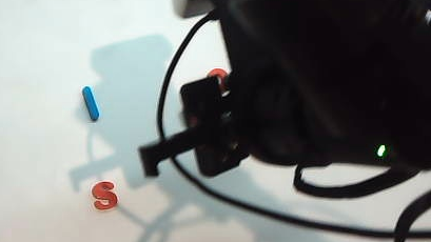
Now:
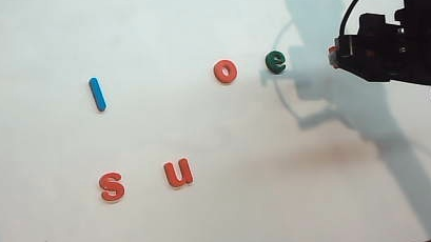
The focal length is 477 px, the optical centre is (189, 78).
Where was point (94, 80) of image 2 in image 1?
[87, 89]
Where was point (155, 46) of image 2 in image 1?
[148, 55]
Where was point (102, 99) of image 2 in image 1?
[95, 108]
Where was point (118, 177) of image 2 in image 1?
[111, 186]
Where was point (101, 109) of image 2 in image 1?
[94, 118]
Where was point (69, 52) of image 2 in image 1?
[62, 60]
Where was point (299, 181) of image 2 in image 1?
[291, 189]
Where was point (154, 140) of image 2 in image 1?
hidden
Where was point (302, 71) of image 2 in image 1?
hidden
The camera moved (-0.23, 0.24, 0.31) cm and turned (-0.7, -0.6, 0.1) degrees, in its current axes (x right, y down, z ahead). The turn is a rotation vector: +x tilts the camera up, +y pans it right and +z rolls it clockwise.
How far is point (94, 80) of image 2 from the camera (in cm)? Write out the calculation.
Match in image 1: (87, 89)
Lens distortion: small
With the camera's turn undone = (87, 89) rotated by (0.7, 0.6, -0.1) degrees = (92, 83)
Disparity in y = 83 - 80 = 3 px, too small to triangulate
Depth ~ 44.0 cm
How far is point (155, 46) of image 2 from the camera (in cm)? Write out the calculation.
Match in image 1: (148, 55)
Lens distortion: small
With the camera's turn undone = (148, 55) rotated by (0.7, 0.6, -0.1) degrees = (153, 49)
Disparity in y = 49 - 46 = 3 px, too small to triangulate
Depth ~ 47.9 cm
